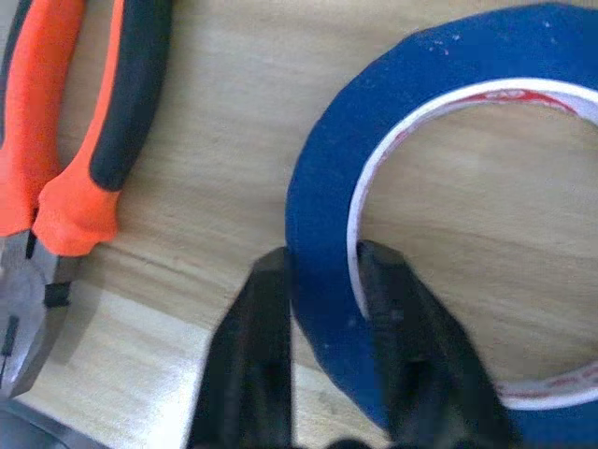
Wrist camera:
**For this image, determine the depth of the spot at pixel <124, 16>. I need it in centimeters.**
10.9 centimeters

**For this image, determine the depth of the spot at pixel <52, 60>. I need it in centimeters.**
12.6 centimeters

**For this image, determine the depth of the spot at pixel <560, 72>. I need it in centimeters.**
8.6 centimeters

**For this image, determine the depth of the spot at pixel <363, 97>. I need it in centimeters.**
9.6 centimeters

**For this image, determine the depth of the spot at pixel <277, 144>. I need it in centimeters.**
11.7 centimeters

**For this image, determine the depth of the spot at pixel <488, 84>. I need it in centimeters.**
9.0 centimeters

